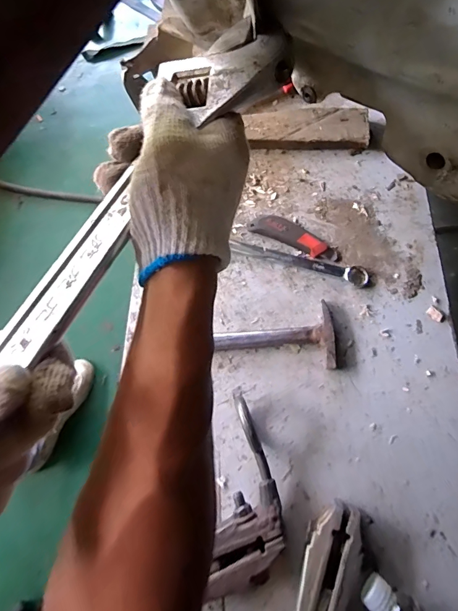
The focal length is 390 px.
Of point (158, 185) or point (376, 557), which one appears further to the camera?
point (376, 557)

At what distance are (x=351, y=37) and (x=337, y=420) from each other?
0.477 meters

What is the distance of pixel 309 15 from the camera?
0.247 m

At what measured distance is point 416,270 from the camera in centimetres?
59.6

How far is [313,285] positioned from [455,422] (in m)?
0.269

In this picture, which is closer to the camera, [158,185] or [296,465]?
[158,185]

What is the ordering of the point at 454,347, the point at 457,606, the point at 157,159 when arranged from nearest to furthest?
the point at 157,159, the point at 457,606, the point at 454,347

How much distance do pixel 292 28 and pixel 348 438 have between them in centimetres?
49.9

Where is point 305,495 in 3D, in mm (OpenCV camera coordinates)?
(103, 233, 553)

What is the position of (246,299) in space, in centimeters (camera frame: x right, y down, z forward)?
(3.2, -1.7, 62.2)

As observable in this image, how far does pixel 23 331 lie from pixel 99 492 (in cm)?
9.7

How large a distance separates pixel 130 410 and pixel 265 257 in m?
0.429

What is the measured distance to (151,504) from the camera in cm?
23.4

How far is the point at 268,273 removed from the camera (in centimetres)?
62.7

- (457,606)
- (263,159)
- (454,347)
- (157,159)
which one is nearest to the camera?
(157,159)

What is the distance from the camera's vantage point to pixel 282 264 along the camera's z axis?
2.055 ft

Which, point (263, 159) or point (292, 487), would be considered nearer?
point (292, 487)

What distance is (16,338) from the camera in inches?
9.68

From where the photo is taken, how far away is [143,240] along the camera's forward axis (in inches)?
8.98

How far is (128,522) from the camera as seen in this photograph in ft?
0.767

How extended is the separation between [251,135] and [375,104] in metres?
0.429

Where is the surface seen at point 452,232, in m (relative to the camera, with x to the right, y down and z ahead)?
(0.710, -0.233, 1.144)

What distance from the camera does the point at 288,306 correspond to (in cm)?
61.2
